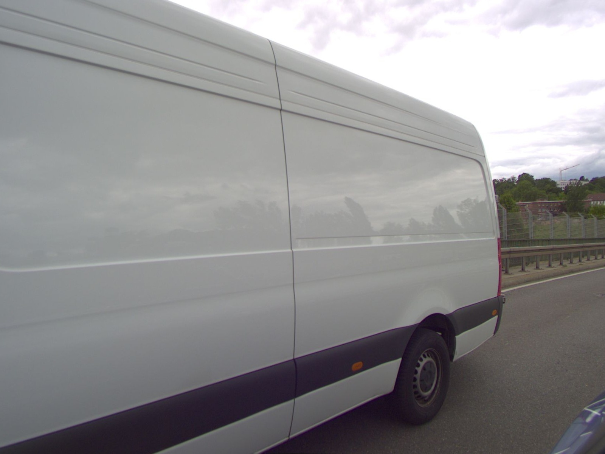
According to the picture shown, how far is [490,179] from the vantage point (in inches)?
153

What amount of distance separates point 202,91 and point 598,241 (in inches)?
852

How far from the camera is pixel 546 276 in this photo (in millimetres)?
11963

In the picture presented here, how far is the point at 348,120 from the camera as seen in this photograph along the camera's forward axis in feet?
8.25

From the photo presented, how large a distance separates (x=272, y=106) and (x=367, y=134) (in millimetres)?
914

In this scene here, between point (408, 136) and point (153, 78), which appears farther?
point (408, 136)

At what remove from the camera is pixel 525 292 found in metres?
8.95

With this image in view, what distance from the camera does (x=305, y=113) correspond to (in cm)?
228

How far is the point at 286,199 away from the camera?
195 cm

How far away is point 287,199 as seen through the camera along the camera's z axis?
2024 millimetres

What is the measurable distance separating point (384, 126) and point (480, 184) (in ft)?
4.92

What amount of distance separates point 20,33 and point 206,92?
0.71 m

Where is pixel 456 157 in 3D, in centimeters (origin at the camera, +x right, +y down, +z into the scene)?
(141, -61, 348)

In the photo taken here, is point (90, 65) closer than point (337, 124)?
Yes

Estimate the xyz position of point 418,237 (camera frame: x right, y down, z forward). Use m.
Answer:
(0.89, 0.07, 2.90)

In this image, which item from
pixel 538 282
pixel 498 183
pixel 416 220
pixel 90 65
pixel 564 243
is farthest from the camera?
pixel 564 243

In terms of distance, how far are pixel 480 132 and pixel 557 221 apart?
55.0 feet

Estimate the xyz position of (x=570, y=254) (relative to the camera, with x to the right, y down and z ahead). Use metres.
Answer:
(12.43, 1.23, 17.73)

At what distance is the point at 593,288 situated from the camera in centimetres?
963

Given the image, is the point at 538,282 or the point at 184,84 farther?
the point at 538,282

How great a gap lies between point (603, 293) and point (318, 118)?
386 inches

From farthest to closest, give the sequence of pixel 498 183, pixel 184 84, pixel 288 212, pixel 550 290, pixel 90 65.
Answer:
pixel 550 290
pixel 498 183
pixel 288 212
pixel 184 84
pixel 90 65

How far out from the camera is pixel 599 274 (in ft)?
42.3
